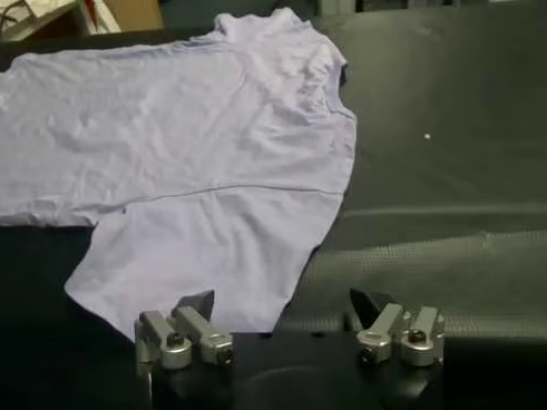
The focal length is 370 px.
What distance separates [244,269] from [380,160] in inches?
6.86

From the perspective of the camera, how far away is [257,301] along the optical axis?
0.252m

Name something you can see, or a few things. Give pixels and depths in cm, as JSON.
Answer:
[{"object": "sleeve", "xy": [207, 262], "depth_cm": 28.1}]

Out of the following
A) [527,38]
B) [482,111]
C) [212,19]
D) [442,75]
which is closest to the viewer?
[482,111]

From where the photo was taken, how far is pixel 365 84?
468mm

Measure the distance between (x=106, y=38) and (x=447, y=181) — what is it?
0.654 metres

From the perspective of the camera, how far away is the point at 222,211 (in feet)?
1.053

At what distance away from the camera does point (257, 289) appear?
0.259 meters

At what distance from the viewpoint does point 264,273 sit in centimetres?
26.9

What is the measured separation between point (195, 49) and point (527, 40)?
1.603 feet

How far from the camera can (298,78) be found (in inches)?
19.48

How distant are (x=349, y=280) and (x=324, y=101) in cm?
25.6

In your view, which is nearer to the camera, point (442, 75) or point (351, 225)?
point (351, 225)

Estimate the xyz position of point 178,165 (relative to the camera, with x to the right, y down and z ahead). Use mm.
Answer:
(-98, -41, 377)

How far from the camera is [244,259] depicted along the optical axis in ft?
0.921

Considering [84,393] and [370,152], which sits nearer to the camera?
[84,393]

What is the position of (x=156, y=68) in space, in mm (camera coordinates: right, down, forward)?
(-180, -209, 561)

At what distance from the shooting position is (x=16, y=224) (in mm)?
333
